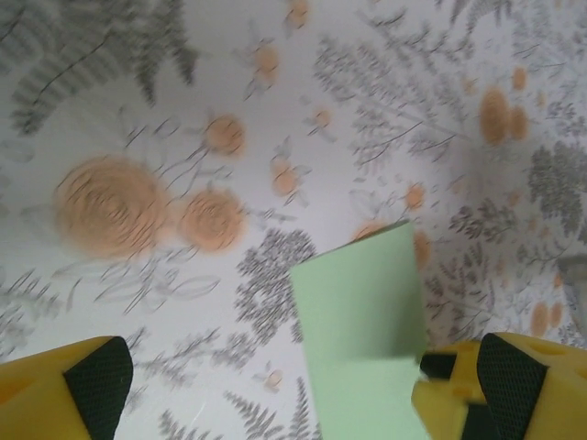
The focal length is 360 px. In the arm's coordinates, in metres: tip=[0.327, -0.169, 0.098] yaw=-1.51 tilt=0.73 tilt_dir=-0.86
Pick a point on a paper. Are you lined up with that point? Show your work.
Paper: pixel (362, 321)
Spot straight below the gripper: (196, 292)
Offset right in the image: about 0.104 m
Offset up in the image: about -0.033 m
Image right, in the arm's axes = (cos(yaw), sin(yaw)) = (cos(-1.51), sin(-1.51)) = (0.061, -0.998)
Image up, in the arm's axes = (-sin(yaw), cos(yaw)) = (0.998, 0.061)
Move = offset right * image right + offset up * image up = 0.104 * (0.061, -0.998) + (-0.033) * (0.998, 0.061) = (-0.027, -0.106) m
Target = tip + move = (0.327, -0.169) + (-0.027, -0.106) = (0.300, -0.275) m
Distance to move = sqrt((-0.027)^2 + (-0.106)^2) = 0.109 m
Lined up (within 0.02 m)? 0.109 >= 0.02, so no
